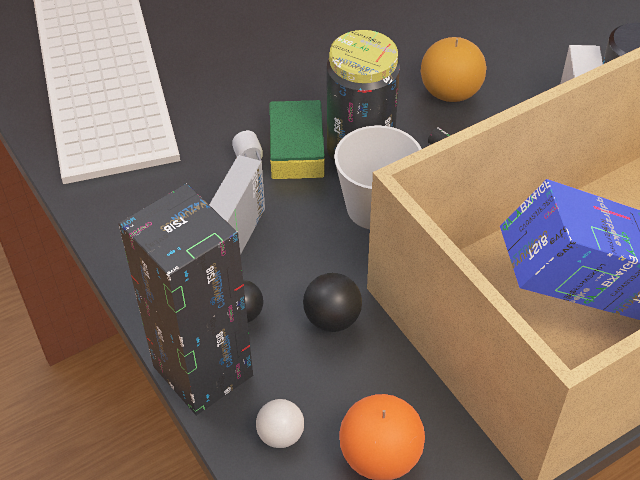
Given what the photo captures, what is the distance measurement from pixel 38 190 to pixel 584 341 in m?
0.597

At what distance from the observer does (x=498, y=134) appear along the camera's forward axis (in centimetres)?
94.0

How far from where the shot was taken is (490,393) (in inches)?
34.34

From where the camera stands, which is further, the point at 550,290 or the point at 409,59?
the point at 409,59

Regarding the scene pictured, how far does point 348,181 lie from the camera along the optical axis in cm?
101.3

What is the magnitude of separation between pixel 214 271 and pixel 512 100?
534mm

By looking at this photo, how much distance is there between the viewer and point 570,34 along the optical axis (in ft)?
4.179

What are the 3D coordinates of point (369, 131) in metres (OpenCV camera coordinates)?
(0.052, -0.113, 1.060)

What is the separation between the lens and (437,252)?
846 millimetres

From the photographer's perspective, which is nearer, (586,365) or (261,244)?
(586,365)

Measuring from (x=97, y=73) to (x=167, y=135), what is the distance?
0.138 m

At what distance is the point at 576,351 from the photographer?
0.969 metres

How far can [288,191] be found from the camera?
1.107 m

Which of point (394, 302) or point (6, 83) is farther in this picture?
point (6, 83)

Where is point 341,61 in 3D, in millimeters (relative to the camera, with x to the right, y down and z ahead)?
(22, -180, 1025)

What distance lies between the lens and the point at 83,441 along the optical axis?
6.380ft

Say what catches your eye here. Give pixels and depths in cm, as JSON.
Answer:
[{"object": "box", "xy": [190, 295], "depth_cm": 80.4}, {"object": "jar", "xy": [361, 84], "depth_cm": 102.6}]

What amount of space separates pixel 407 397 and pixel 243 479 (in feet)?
0.555
